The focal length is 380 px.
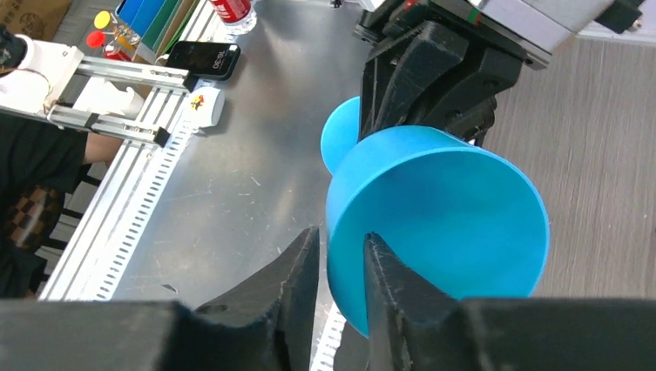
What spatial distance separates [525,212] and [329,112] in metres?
0.508

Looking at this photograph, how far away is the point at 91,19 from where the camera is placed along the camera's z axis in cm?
206.8

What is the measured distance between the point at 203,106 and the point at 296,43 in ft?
0.659

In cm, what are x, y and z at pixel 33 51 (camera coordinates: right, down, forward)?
(-54.2, -24.6, 72.1)

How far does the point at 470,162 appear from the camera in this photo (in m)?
0.139

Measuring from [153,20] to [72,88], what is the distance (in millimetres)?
344

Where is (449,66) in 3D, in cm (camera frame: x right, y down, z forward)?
(5.7, -5.6, 17.4)

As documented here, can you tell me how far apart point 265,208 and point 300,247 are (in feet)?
1.546

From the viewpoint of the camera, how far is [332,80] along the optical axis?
644mm

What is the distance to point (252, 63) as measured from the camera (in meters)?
0.696

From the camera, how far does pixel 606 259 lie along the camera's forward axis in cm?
45.3

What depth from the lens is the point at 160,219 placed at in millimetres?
621

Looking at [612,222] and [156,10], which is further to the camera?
[156,10]

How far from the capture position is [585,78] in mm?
546

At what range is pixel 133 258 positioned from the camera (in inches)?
23.85

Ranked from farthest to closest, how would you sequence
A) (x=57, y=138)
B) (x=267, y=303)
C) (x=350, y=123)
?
(x=57, y=138), (x=350, y=123), (x=267, y=303)

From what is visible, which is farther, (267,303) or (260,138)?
(260,138)

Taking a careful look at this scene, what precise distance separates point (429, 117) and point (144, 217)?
1.834ft

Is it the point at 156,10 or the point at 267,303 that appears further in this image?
the point at 156,10

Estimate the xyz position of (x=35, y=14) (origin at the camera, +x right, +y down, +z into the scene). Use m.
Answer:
(-1.512, -0.885, 2.031)

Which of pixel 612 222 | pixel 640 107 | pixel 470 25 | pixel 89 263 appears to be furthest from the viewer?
pixel 89 263

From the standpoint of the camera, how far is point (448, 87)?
192 mm

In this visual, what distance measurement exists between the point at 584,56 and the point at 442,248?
22.29 inches
